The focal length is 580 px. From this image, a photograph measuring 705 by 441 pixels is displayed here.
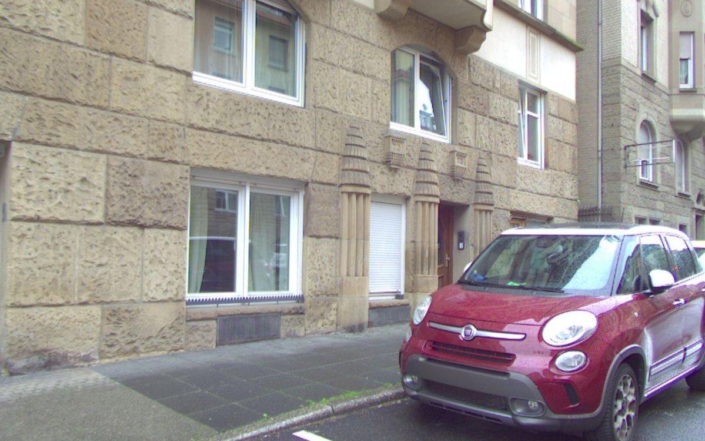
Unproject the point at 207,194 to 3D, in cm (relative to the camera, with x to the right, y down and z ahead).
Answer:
(-247, -43, 975)

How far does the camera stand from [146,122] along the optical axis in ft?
21.7

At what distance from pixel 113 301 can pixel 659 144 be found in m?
18.7

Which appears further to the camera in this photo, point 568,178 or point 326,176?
point 568,178

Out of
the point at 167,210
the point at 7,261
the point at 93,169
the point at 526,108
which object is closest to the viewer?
the point at 7,261

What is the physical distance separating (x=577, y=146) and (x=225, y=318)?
14.2m

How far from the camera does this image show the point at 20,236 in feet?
18.2

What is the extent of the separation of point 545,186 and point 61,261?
36.2 ft

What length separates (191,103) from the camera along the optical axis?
7.09m

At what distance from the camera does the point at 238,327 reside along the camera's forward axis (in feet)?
25.1

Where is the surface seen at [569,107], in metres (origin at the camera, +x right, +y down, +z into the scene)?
(5.21, -2.64, 15.01)

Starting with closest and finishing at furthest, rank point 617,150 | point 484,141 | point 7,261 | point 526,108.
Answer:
point 7,261, point 484,141, point 526,108, point 617,150

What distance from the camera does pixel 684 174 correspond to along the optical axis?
22337 mm

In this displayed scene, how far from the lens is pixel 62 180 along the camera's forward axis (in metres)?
5.87

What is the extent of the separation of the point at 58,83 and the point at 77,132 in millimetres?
516

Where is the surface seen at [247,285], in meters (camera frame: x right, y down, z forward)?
(-1.43, 0.85, 7.82)

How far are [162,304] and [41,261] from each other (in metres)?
1.51

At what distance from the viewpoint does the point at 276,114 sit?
8067 mm

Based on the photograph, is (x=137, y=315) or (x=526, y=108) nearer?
(x=137, y=315)

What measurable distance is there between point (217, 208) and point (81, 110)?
561 cm

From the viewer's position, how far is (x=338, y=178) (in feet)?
29.3

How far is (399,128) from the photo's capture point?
10307 mm

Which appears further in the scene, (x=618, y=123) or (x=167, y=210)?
(x=618, y=123)
